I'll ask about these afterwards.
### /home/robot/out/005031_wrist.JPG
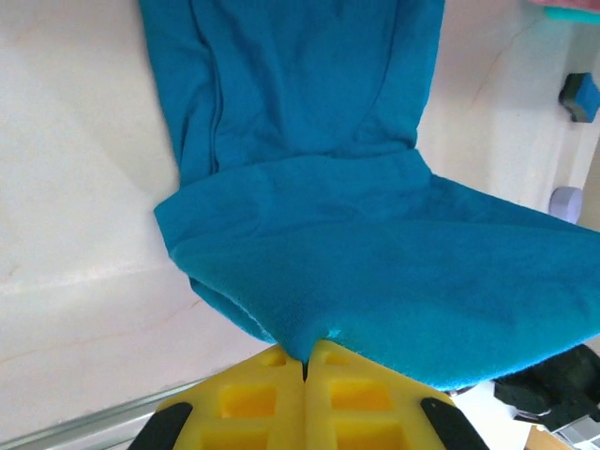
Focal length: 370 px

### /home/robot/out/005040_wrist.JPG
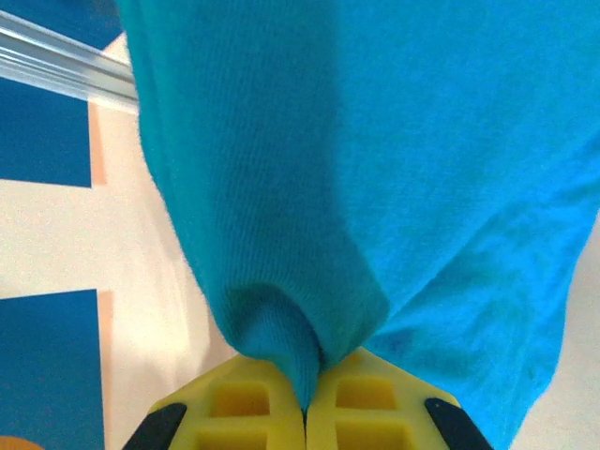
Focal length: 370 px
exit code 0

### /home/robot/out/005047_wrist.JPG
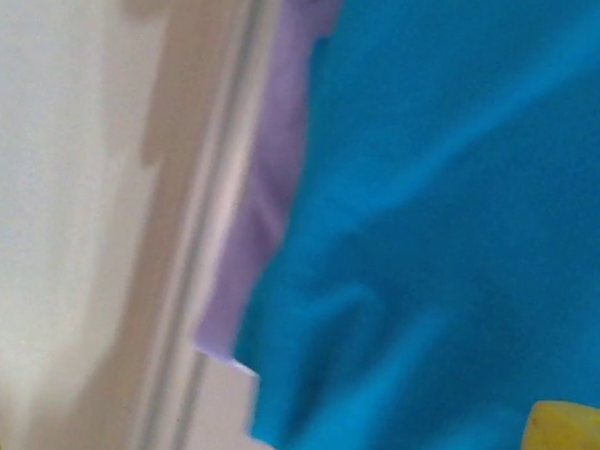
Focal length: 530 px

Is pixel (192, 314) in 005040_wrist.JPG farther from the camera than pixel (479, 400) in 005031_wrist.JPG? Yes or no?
no
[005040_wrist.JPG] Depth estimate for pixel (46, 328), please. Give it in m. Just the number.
0.33
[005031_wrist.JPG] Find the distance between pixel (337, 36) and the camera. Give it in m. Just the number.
0.25
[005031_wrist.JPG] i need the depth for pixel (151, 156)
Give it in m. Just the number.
0.22
